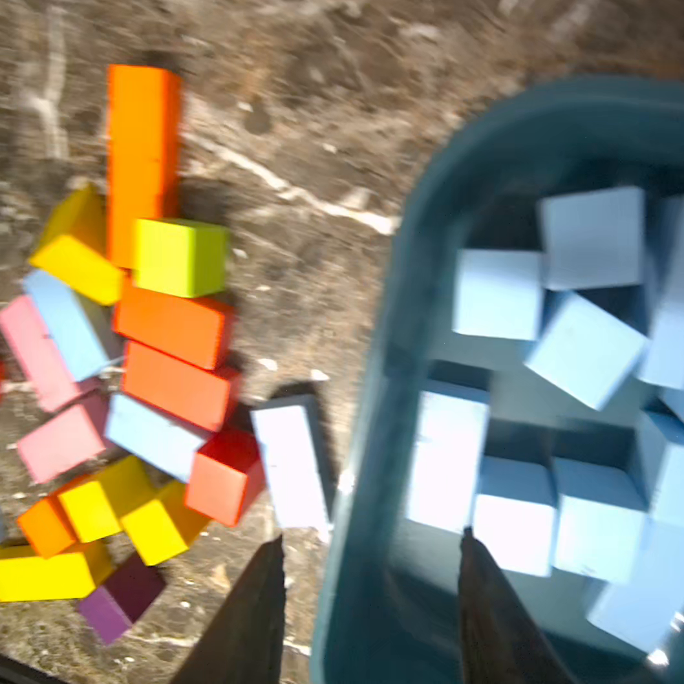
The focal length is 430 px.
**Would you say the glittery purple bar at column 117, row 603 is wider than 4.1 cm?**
No

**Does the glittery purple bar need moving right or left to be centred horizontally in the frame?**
Right

